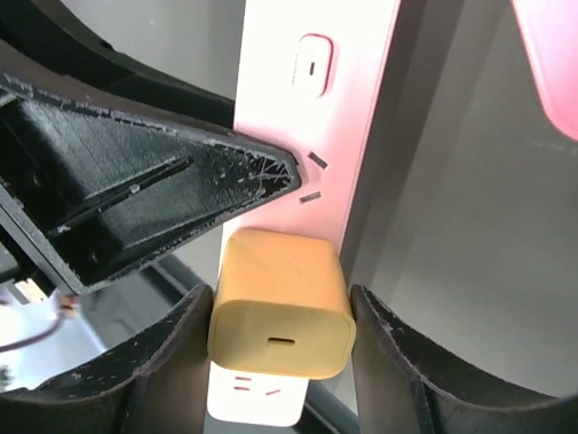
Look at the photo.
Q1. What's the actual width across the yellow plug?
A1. approximately 1.5 in

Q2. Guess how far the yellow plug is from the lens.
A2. approximately 4.9 in

